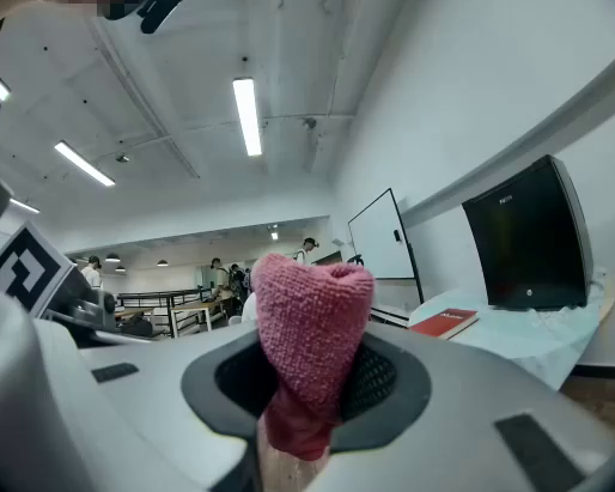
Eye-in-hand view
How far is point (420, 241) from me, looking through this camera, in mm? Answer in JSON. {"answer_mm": 1699}
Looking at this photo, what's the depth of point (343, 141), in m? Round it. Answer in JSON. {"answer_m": 2.63}
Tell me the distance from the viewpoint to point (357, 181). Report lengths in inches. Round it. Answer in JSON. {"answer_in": 99}
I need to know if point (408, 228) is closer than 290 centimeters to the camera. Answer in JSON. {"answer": true}
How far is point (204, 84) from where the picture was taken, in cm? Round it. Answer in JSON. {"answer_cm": 139}
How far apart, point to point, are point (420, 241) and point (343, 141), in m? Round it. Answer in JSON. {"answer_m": 1.99}
